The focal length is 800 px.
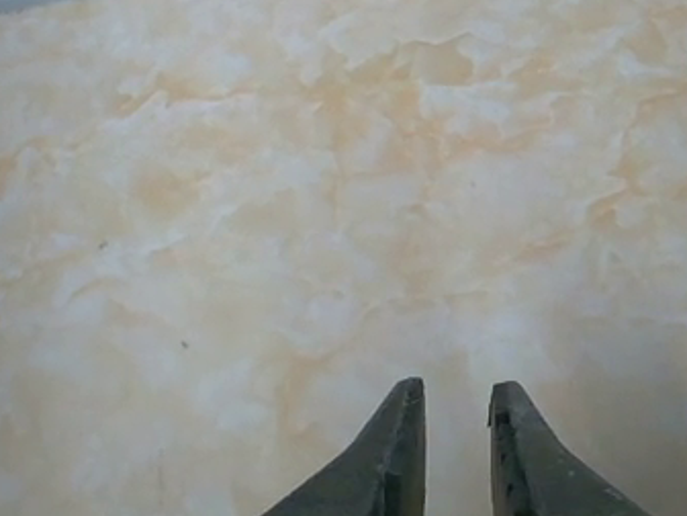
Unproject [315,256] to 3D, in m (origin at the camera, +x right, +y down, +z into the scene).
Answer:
(-0.010, 0.000, 0.338)

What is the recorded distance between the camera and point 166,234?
0.350 meters

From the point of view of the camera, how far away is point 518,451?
105 millimetres

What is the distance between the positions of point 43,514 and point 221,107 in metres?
0.184

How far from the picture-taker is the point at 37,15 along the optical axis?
1.333ft

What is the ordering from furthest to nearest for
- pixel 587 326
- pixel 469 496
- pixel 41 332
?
pixel 41 332
pixel 587 326
pixel 469 496

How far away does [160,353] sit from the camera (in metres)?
0.327

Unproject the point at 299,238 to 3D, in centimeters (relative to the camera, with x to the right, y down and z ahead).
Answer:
(-1.7, -0.8, 34.3)

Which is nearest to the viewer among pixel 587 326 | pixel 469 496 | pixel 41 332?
pixel 469 496

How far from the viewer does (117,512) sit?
303 mm

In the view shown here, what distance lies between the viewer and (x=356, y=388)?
0.313 metres

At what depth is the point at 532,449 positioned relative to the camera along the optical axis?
0.347ft

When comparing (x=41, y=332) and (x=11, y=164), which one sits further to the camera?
(x=11, y=164)

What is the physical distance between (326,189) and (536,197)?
0.091 meters

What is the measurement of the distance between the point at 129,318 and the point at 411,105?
0.499 ft

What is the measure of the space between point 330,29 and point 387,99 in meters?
0.048

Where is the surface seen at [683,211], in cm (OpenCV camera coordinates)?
(14.7, -2.0, 32.9)

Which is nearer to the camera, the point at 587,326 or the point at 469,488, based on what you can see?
the point at 469,488

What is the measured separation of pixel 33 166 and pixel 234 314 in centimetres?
11.5

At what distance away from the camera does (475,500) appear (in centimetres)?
28.9

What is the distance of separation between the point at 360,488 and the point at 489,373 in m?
0.223

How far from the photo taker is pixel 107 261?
13.68 inches
